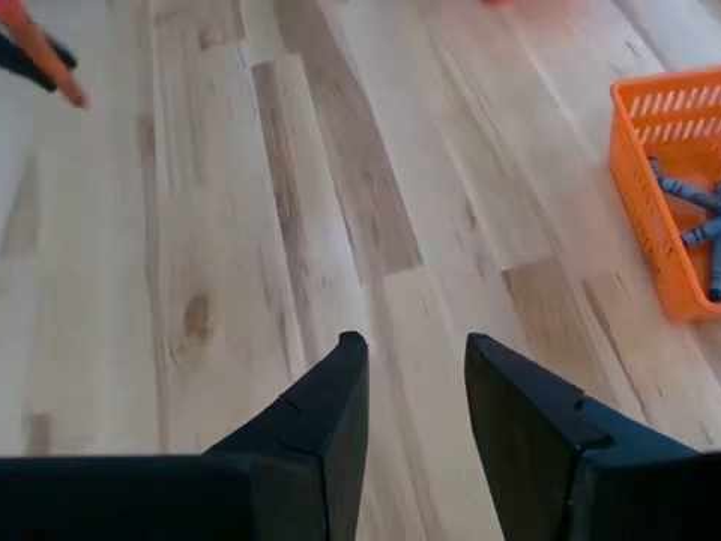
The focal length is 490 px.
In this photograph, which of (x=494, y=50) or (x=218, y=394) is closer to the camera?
(x=218, y=394)

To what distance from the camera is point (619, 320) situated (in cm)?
28.3

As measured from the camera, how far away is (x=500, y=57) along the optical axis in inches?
15.34

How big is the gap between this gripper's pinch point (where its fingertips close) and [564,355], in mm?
202

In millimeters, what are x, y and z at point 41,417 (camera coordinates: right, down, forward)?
(-199, 91, 310)

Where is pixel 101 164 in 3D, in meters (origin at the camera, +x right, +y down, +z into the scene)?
(-0.209, -0.086, 0.399)

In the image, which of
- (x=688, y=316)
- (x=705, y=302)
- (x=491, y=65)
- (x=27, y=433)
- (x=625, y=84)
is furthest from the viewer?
(x=491, y=65)

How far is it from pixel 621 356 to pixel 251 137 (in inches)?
12.02

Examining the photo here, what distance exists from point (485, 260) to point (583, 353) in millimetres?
81

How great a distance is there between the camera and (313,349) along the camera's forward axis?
0.304m

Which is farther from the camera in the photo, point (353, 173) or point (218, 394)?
point (353, 173)

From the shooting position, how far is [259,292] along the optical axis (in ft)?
1.073

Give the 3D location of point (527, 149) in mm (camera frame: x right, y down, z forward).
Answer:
(121, -87, 347)

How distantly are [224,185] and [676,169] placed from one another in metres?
0.320

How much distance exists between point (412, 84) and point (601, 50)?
0.153 m

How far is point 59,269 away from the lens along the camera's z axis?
35.9 centimetres

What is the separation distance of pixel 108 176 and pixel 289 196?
152 millimetres

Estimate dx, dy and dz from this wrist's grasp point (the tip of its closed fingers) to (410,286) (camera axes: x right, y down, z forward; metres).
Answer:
(0.018, -0.008, 0.204)

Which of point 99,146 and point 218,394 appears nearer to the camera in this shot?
point 218,394

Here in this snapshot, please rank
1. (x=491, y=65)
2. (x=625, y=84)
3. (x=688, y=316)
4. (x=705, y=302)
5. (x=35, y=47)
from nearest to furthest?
(x=35, y=47)
(x=705, y=302)
(x=688, y=316)
(x=625, y=84)
(x=491, y=65)

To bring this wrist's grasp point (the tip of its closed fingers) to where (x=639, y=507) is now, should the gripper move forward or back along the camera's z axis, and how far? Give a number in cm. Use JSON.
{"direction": "back", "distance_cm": 6.1}

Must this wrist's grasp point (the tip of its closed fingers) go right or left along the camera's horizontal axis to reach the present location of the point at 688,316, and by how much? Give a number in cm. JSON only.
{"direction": "right", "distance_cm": 16.0}

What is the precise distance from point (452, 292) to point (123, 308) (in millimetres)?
221

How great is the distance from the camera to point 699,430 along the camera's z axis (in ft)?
0.825

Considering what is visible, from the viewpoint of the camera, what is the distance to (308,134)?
382 mm

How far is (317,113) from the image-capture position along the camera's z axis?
39.1 centimetres

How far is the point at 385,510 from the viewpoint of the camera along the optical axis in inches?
10.15
